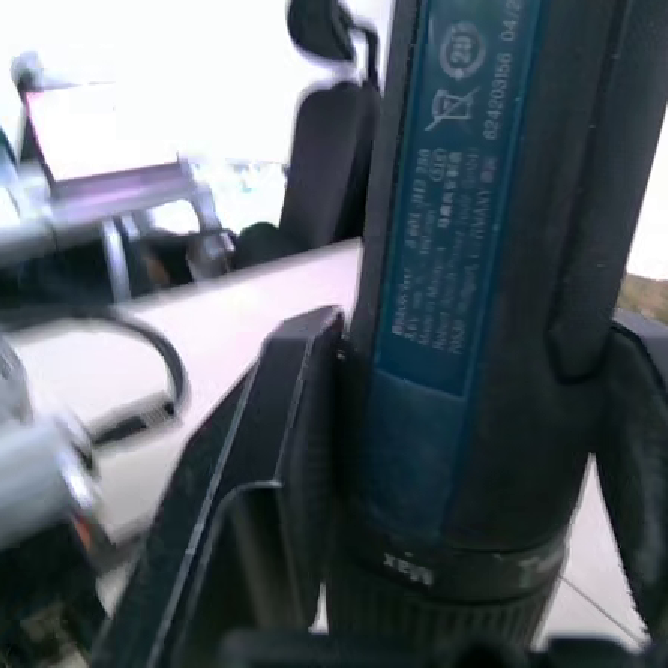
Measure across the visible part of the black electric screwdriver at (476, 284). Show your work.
Actual size ≈ 3.2 cm
Edge pixels: (364, 269), (614, 303)
Apparent size = sqrt((614 - 364)^2 + (303 - 269)^2) = 252 px
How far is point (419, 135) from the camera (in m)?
0.07
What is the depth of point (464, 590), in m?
0.08
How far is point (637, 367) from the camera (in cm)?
7.2
